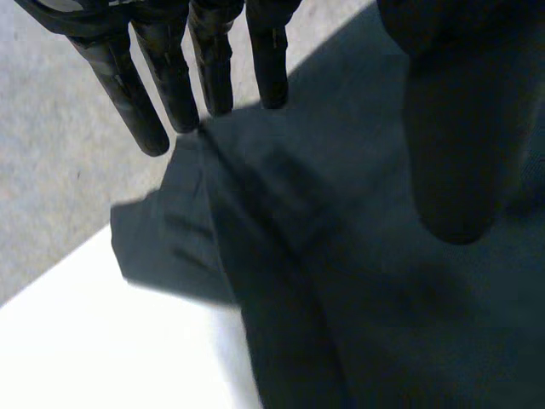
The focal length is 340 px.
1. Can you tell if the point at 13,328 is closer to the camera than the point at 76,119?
yes
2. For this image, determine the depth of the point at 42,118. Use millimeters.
approx. 552 millimeters
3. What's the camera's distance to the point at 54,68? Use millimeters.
approx. 549 millimeters
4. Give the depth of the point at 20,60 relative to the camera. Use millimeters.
approx. 526 millimeters
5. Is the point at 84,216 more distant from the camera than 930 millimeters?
no
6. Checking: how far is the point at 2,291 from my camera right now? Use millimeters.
approx. 564 millimeters
